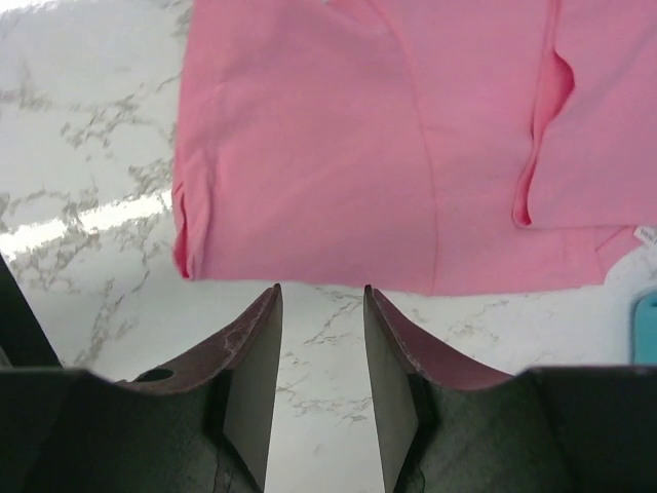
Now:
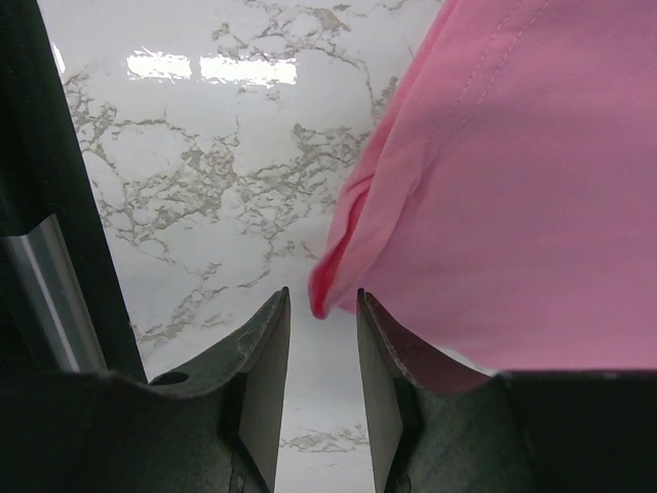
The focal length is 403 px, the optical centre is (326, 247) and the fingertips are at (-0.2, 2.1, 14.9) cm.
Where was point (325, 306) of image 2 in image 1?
[188, 271]
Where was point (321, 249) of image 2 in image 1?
[174, 238]
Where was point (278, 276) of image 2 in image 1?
[156, 271]
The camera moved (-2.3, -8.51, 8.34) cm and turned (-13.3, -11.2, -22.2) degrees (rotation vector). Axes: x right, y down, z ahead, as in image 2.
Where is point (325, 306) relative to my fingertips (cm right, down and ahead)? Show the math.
Match in image 1: (188, 271)
Lens distortion: small
With the camera's turn undone = (188, 271) rotated by (13.3, 11.2, 22.2) degrees = (287, 141)
Parallax in y = 141 - 306 = -165 px
Pixels from centre = 141 - 247 = -106 px
Depth = (focal length * move down - pixels from centre * move ahead) / parallax = (403 * (-8.51) - (-106) * 8.34) / (-165) = (-3429.53 - (-884.04)) / (-165) = -2545.49 / (-165) = 15.4 cm
Right of the camera = (x - centre x) * depth / focal length = (325 - 326) * 15.4 / 403 = 0.0 cm
Down from the camera = (y - centre y) * depth / focal length = (306 - 247) * 15.4 / 403 = 2.3 cm
Offset = (right, down, depth) - fingertips = (0.0, 2.3, 15.4) - (-0.2, 2.1, 14.9) = (0.2, 0.2, 0.5) cm
Between the fingers? yes
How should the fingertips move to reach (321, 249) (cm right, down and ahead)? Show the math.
Match in image 1: (174, 238)
Lens distortion: small
With the camera's turn undone = (174, 238) rotated by (13.3, 11.2, 22.2) degrees = (285, 105)
Parallax in y = 105 - 249 = -144 px
Pixels from centre = 105 - 247 = -142 px
Depth = (focal length * move down - pixels from centre * move ahead) / parallax = (403 * (-8.51) - (-142) * 8.34) / (-144) = (-3429.53 - (-1184.28)) / (-144) = -2245.25 / (-144) = 15.6 cm
Right of the camera = (x - centre x) * depth / focal length = (321 - 326) * 15.6 / 403 = -0.2 cm
Down from the camera = (y - centre y) * depth / focal length = (249 - 247) * 15.6 / 403 = 0.1 cm
Offset = (right, down, depth) - fingertips = (-0.2, 0.1, 15.6) - (-0.2, 2.1, 14.9) = (0.0, -2.0, 0.7) cm
Between the fingers? no
